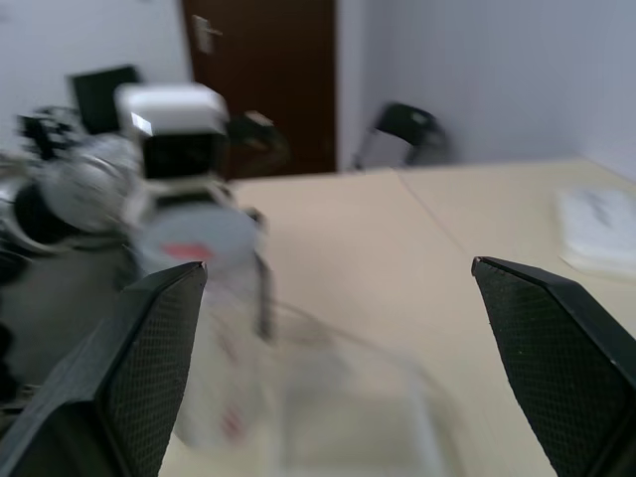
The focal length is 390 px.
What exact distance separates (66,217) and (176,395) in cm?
27.5

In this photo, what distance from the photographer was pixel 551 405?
0.070 metres

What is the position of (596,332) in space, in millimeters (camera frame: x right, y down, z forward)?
(46, 16, 62)

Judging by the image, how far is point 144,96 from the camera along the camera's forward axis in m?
0.191

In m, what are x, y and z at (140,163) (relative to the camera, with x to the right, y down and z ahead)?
(-0.090, -0.036, 0.208)

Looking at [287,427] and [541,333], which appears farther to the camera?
[287,427]

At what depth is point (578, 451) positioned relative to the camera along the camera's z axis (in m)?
0.063

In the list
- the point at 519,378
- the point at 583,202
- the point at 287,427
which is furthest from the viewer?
the point at 583,202

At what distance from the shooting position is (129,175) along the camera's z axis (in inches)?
11.48

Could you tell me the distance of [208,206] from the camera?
0.696ft

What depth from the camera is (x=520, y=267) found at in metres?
0.085

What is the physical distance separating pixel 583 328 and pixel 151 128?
188mm

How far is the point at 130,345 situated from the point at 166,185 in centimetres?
17.5

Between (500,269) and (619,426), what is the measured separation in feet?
0.125

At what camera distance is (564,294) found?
0.070 metres

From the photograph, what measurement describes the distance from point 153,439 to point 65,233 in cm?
30.8

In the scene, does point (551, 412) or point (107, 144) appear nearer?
point (551, 412)

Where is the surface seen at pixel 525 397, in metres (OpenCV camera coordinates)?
(0.043, 0.033, 0.078)

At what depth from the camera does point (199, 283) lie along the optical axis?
0.097m

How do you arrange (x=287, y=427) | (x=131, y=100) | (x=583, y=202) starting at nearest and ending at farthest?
(x=131, y=100), (x=287, y=427), (x=583, y=202)

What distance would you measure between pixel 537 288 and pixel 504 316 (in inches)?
0.56

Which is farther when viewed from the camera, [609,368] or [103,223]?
[103,223]

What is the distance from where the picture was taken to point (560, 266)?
0.467 m
